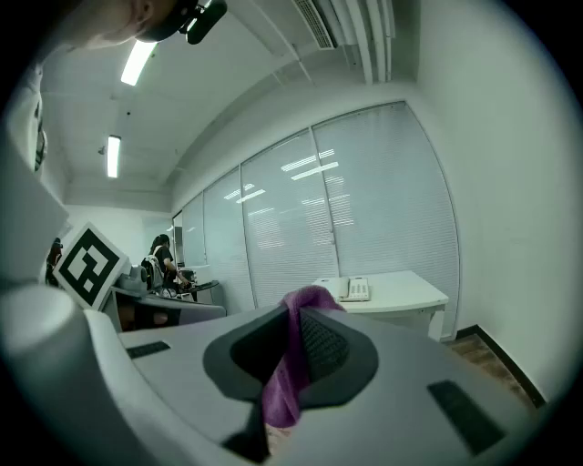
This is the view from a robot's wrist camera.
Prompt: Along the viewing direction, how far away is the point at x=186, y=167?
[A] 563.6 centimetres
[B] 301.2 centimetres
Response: [B] 301.2 centimetres

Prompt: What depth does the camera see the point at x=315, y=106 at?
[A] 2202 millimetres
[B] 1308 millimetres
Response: [B] 1308 millimetres

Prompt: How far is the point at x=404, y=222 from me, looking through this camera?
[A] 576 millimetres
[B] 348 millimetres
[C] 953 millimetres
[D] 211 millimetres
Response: [C] 953 millimetres

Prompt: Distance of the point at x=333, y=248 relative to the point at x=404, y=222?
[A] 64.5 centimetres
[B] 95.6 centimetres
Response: [A] 64.5 centimetres

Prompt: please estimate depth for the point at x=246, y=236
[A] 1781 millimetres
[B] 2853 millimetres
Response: [A] 1781 millimetres

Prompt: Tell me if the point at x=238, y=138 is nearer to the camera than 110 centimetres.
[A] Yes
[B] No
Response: [B] No

